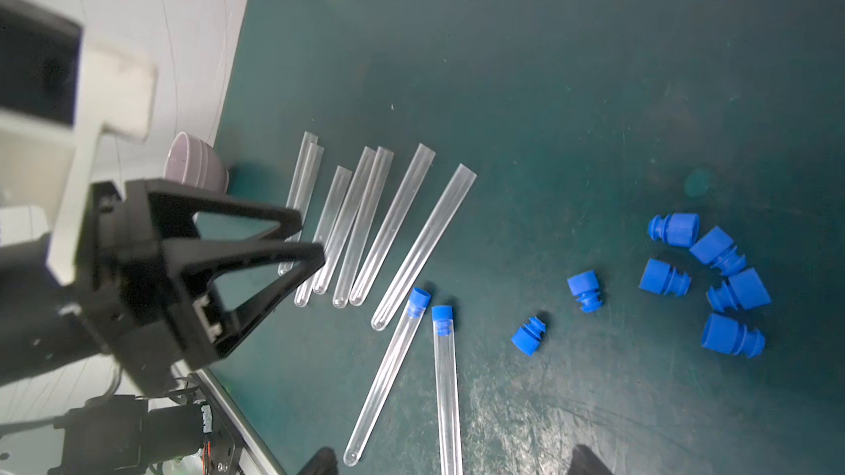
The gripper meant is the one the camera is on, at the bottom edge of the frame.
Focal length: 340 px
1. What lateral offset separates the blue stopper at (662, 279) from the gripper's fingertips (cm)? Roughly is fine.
right by 11
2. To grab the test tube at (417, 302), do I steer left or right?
left
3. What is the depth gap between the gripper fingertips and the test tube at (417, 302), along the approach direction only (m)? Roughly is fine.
0.17
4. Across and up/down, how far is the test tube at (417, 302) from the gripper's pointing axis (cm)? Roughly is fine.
left by 2, down by 5
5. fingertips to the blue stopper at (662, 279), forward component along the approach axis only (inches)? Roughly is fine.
4
